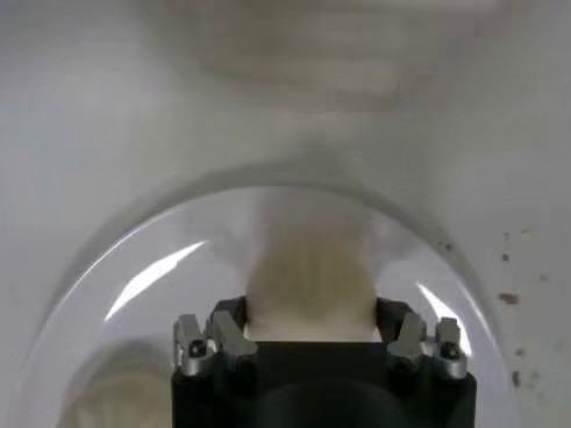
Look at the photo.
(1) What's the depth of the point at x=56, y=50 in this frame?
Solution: 28.5 centimetres
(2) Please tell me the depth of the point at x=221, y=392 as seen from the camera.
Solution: 13.8 centimetres
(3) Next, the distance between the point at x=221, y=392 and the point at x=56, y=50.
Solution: 27.9 centimetres
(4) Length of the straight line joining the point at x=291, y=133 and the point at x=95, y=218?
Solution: 15.4 centimetres
